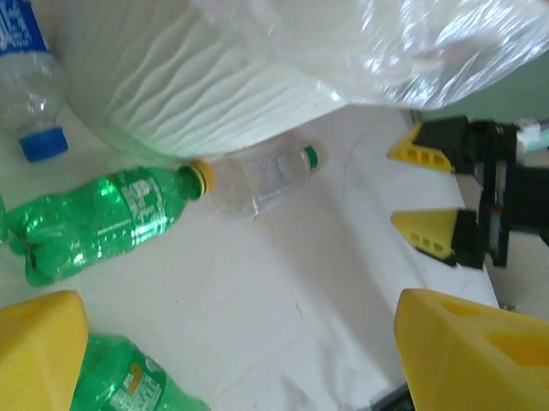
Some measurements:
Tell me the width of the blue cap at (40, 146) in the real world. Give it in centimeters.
2.0 centimeters
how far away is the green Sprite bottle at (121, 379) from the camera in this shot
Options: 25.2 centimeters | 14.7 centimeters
25.2 centimeters
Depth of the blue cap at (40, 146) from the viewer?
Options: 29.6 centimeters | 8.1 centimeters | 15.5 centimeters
29.6 centimeters
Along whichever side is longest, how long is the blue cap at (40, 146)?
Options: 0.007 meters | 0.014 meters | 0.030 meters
0.030 meters
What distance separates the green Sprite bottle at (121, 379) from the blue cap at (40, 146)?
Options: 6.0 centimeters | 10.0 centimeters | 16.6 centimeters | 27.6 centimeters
16.6 centimeters
